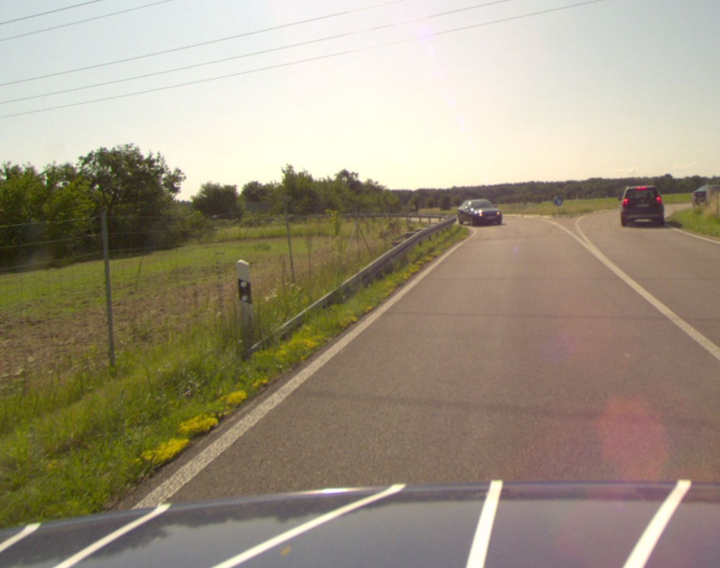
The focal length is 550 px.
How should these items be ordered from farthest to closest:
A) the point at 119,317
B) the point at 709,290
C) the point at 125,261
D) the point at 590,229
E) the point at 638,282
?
the point at 125,261 > the point at 590,229 > the point at 119,317 > the point at 638,282 > the point at 709,290

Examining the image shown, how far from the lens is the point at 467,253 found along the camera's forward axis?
1658 cm

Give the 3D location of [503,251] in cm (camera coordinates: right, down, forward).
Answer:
(453, -95, 1663)

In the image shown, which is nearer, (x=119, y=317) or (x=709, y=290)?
(x=709, y=290)

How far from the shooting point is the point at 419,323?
25.7ft

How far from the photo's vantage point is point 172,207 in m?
50.2

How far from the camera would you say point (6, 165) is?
40.5 metres

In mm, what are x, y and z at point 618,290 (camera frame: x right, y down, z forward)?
(4435, 169, 8828)

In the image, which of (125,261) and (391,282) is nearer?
(391,282)

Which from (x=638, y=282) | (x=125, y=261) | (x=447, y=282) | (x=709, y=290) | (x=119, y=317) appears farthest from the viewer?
(x=125, y=261)

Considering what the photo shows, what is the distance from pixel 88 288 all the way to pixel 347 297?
17.2 metres

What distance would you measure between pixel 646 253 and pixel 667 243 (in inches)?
113

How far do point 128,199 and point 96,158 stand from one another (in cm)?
443

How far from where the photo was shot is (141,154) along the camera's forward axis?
148ft

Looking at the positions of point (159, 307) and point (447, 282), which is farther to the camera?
point (159, 307)

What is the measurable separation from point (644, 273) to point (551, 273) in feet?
6.34

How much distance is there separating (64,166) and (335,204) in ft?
119

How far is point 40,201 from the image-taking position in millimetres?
36060

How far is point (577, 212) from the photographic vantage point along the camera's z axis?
32.2 metres

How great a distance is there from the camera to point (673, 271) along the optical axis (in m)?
10.2

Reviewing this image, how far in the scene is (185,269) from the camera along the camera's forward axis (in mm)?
27616

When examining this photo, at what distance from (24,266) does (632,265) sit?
3282cm

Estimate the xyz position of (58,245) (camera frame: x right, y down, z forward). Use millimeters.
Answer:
(-16065, -2529, 36498)
